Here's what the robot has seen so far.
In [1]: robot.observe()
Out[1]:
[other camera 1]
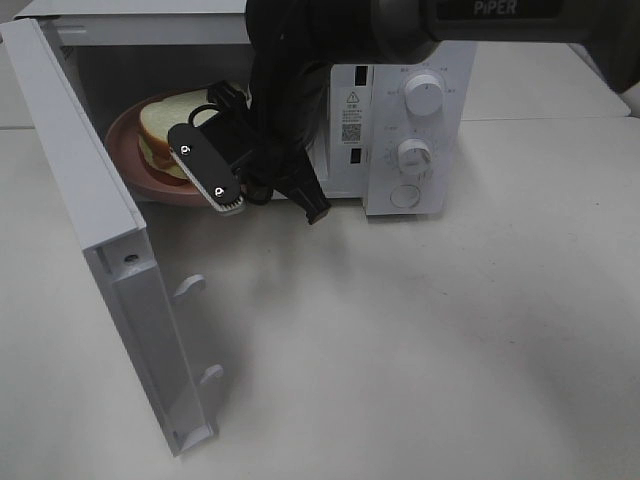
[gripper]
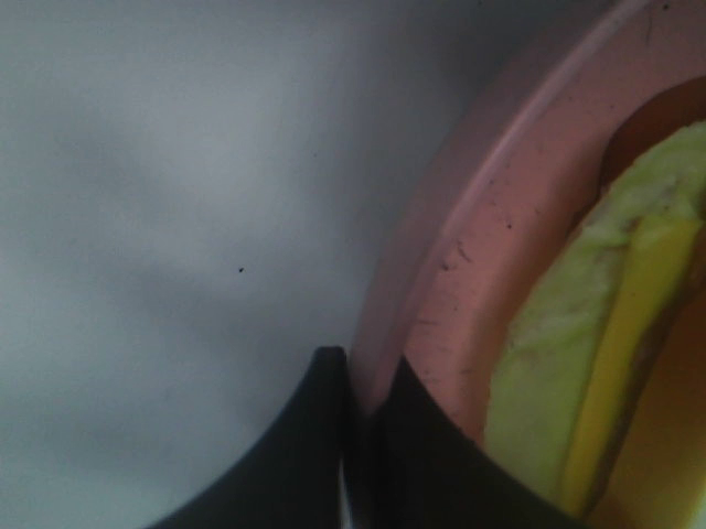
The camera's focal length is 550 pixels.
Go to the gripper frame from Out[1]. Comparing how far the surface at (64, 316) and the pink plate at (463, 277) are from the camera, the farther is the surface at (64, 316).
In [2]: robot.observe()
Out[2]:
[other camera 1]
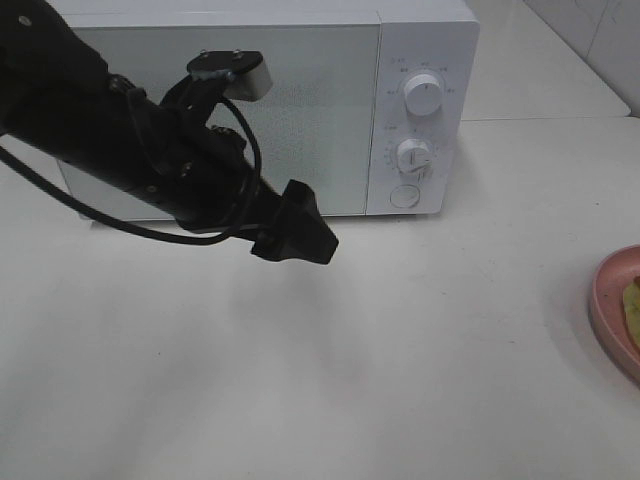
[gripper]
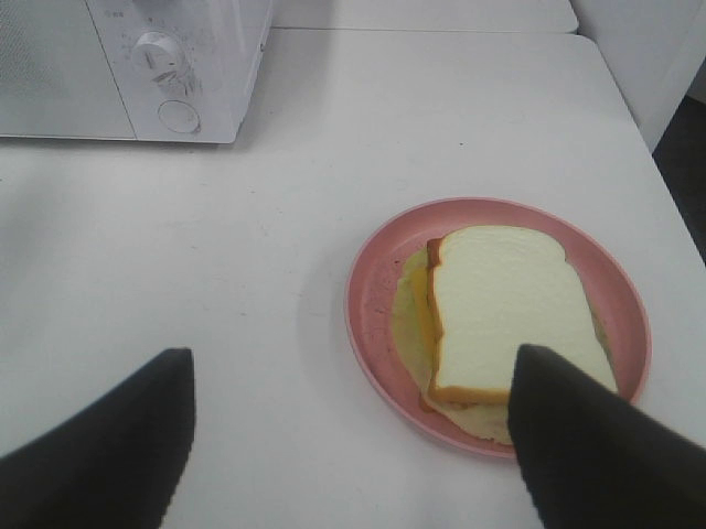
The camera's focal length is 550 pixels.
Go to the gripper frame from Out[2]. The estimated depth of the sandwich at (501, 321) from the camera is 35 centimeters.
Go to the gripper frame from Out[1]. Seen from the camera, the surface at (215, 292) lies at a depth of 20 centimeters.
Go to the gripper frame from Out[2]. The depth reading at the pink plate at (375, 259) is 43 centimeters.
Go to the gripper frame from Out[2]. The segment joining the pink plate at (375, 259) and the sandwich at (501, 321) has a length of 11 centimeters.
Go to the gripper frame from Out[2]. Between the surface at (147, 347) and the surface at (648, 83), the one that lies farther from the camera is the surface at (648, 83).
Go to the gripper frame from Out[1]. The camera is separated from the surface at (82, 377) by 19 centimeters.
